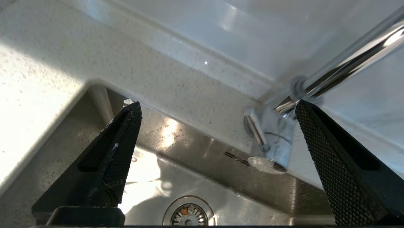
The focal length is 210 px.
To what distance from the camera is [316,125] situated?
0.313ft

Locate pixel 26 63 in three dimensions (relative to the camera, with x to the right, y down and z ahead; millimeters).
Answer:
(-212, -63, 244)

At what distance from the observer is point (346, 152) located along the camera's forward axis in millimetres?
79

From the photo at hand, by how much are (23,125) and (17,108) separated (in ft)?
0.069

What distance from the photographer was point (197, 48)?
0.287m

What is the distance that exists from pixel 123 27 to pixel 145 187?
0.330 meters

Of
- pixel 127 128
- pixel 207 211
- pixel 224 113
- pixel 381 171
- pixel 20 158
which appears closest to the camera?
pixel 381 171

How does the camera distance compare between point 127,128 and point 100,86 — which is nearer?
point 127,128

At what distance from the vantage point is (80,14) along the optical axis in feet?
0.947

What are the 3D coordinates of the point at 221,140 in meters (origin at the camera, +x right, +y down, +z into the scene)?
(0.028, 0.035, 0.301)

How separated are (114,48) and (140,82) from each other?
0.062 metres

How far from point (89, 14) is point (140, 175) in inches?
12.90

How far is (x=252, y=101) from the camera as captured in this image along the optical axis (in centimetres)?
33.5

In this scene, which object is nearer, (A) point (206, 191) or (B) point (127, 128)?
(B) point (127, 128)

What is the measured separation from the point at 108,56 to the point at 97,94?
0.181 ft

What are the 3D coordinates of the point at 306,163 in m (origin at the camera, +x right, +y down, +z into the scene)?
(0.164, 0.074, 0.324)

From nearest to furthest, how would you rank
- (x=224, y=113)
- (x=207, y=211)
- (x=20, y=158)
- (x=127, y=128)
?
(x=127, y=128) → (x=20, y=158) → (x=224, y=113) → (x=207, y=211)

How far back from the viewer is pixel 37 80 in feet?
0.804

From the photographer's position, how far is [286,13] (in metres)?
0.210

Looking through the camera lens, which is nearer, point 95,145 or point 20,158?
point 95,145

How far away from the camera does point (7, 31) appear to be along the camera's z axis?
24.5cm

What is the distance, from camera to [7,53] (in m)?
0.237

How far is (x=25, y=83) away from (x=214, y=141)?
0.813ft
